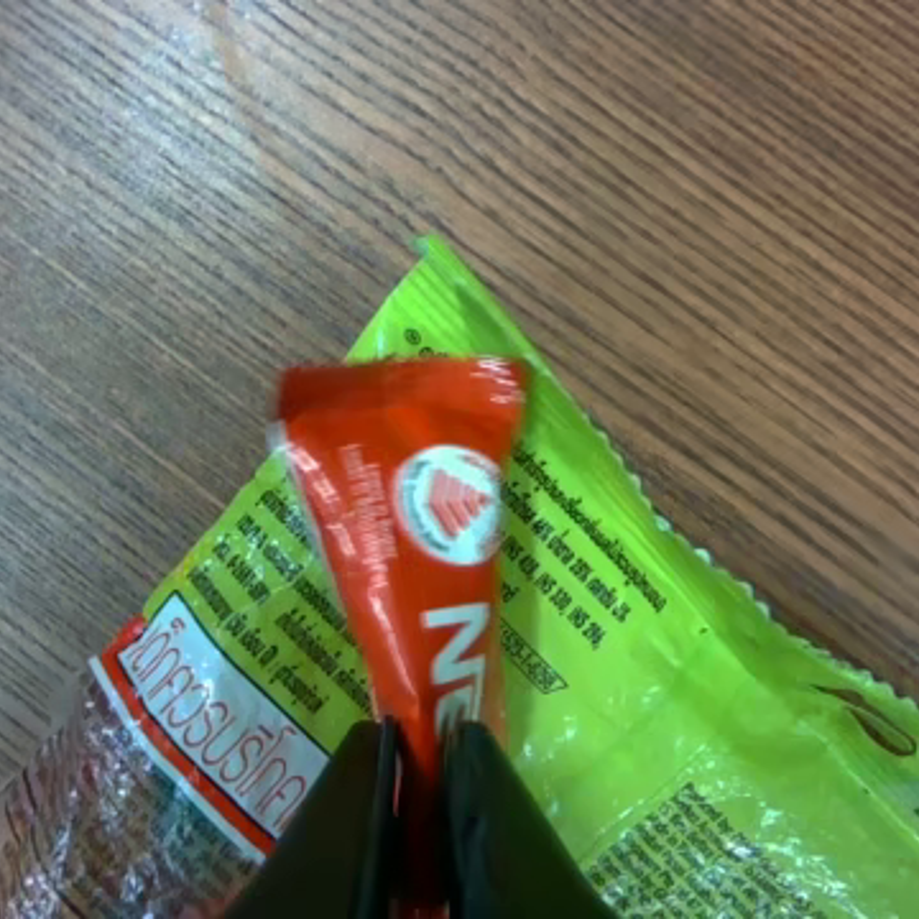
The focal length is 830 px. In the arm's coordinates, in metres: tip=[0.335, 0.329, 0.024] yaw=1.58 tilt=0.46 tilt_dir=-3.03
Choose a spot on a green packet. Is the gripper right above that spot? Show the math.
Green packet: pixel (754, 790)
Where the gripper would land: (419, 761)
Gap right in the picture ≈ 0.044 m
Gap up in the picture ≈ -0.008 m
Picture right, in the arm's axes = (cos(yaw), sin(yaw)) = (cos(1.58), sin(1.58)) = (-0.009, 1.000)
Picture up, in the arm's axes = (-sin(yaw), cos(yaw)) = (-1.000, -0.009)
Move = gap right × picture right + gap up × picture up = 0.044 × (-0.009, 1.000) + (-0.008) × (-1.000, -0.009) = (0.008, 0.044) m
New position = tip + move = (0.335, 0.329) + (0.008, 0.044) = (0.343, 0.373) m
Length of the move = √(0.008² + 0.044²) = 0.045 m
Lined up (within 0.02 m)? 0.045 ≥ 0.02, so no
